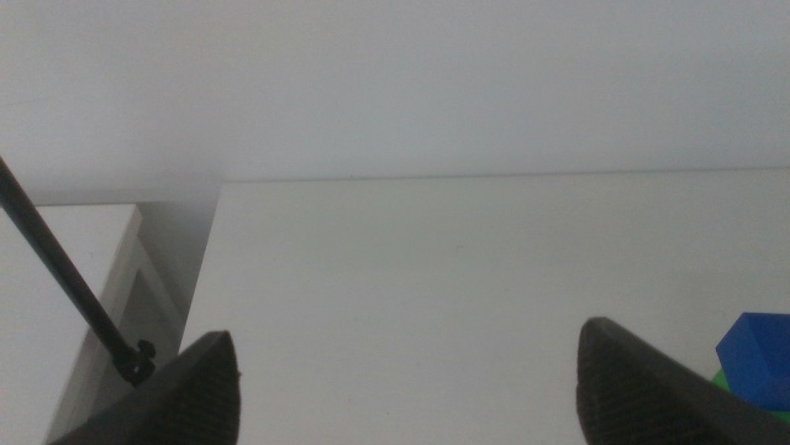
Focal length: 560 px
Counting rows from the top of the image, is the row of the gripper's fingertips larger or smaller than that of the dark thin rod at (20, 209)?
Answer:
The row number is larger for the gripper's fingertips.
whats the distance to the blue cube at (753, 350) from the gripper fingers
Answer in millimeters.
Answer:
365 mm in a straight line.
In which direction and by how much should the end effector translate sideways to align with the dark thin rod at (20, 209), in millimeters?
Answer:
About 299 mm left, I think.
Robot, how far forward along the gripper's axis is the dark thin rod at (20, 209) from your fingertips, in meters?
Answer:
Looks like 0.318 m.
